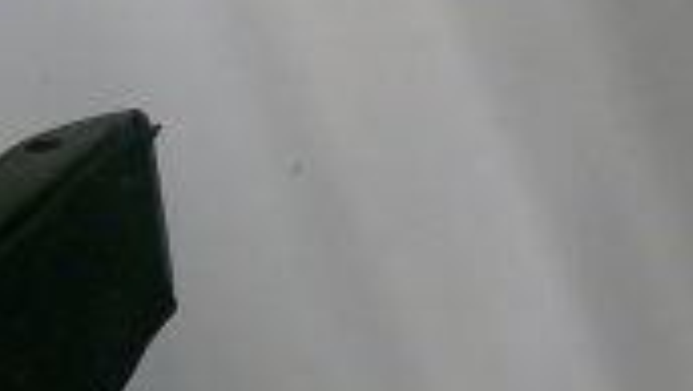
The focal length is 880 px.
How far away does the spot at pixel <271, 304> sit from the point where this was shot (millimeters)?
239 millimeters.

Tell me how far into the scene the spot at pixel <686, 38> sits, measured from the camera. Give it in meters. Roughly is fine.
0.21 meters.

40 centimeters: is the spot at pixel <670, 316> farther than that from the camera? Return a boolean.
False

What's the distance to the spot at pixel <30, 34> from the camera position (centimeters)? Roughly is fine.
24 centimeters.

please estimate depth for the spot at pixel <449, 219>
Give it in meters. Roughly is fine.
0.23 meters.

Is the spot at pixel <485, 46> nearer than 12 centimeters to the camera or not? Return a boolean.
False

